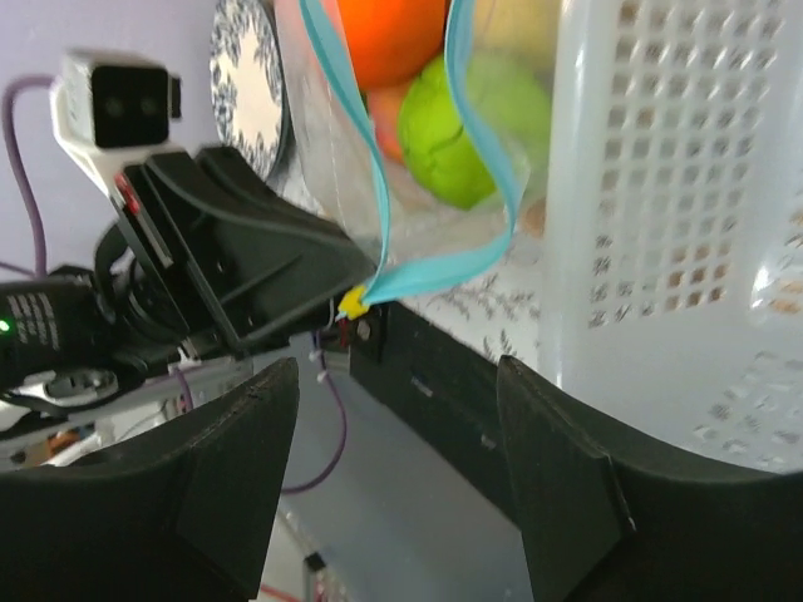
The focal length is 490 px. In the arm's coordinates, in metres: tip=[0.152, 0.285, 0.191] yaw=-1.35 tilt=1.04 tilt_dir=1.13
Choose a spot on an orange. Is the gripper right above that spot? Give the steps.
Orange: at (394, 36)
Where the gripper would land: (545, 323)
Error right in the image ≈ -0.057 m
Error up in the image ≈ 0.104 m
Image right, in the arm's axes = (cos(yaw), sin(yaw)) = (cos(-1.35), sin(-1.35)) = (0.219, -0.976)
Image up, in the arm's axes = (-sin(yaw), cos(yaw)) = (0.976, 0.219)
Move = error right * image right + error up * image up = -0.057 * (0.219, -0.976) + 0.104 * (0.976, 0.219) = (0.089, 0.078) m
New position = tip + move = (0.152, 0.285) + (0.089, 0.078) = (0.241, 0.363) m
Length of the move = sqrt(0.089^2 + 0.078^2) = 0.118 m
Lined up (within 0.02 m)? 0.118 >= 0.02, so no
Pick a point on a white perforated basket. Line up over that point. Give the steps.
White perforated basket: at (673, 300)
Where the gripper would land: (545, 323)
Error right in the image ≈ 0.021 m
Error up in the image ≈ 0.003 m
Image right, in the arm's axes = (cos(yaw), sin(yaw)) = (cos(-1.35), sin(-1.35)) = (0.219, -0.976)
Image up, in the arm's axes = (-sin(yaw), cos(yaw)) = (0.976, 0.219)
Move = error right * image right + error up * image up = 0.021 * (0.219, -0.976) + 0.003 * (0.976, 0.219) = (0.008, -0.020) m
New position = tip + move = (0.152, 0.285) + (0.008, -0.020) = (0.160, 0.265) m
Length of the move = sqrt(0.008^2 + (-0.020)^2) = 0.022 m
Lined up before the move (within 0.02 m)? 0.022 >= 0.02, so no
